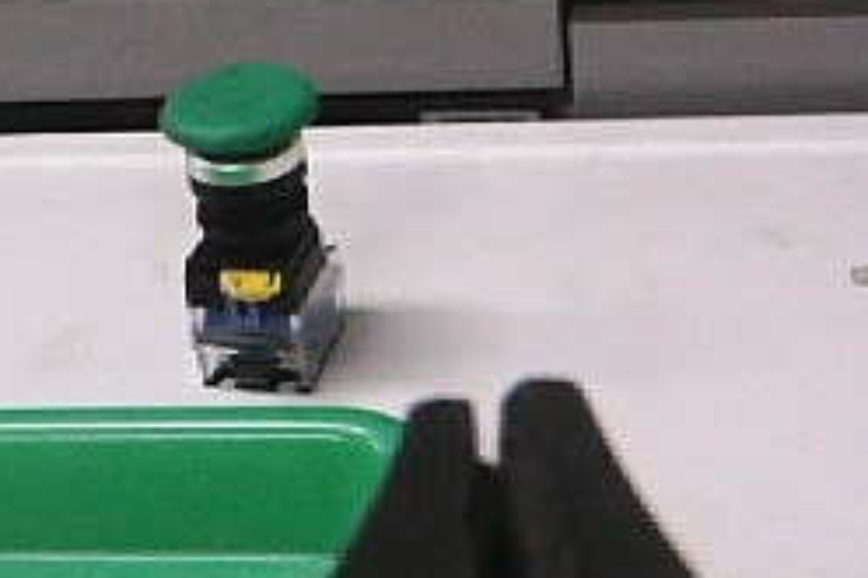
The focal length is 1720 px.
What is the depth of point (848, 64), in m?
0.553
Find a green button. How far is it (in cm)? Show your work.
Location: (246, 110)
Endpoints: (162, 112), (313, 112)
Size in pixels = 313 - 162 = 151 px
Actual size ≈ 3.7 cm
Distance from the camera = focal length · actual size / size in pixels = 1720 · 3.7 / 151 = 42.1 cm
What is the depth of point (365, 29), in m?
0.562
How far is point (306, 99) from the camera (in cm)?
42.2
